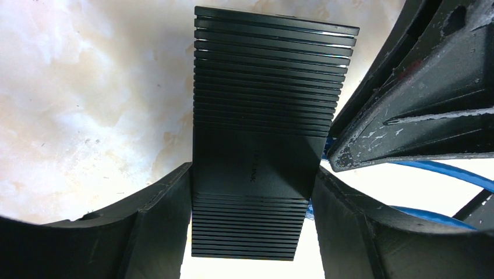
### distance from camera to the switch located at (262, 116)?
~11.9 centimeters

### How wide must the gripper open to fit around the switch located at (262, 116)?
~6.5 centimeters

